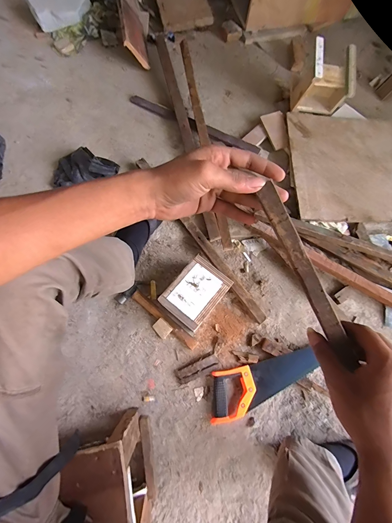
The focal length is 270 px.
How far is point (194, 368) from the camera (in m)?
0.70
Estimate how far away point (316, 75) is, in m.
0.77
